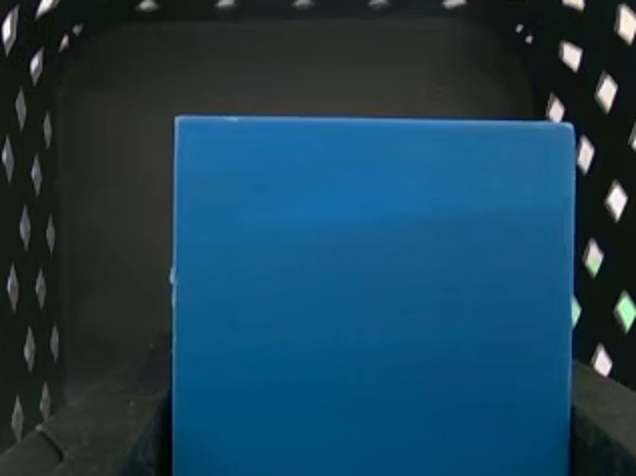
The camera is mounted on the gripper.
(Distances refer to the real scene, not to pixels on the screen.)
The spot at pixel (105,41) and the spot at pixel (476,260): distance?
~13.9 cm
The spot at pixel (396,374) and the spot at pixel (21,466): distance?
~3.7 cm
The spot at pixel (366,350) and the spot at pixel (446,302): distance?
~0.9 cm
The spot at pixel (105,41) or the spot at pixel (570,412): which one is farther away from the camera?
The spot at pixel (105,41)
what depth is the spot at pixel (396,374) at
~8.0 cm
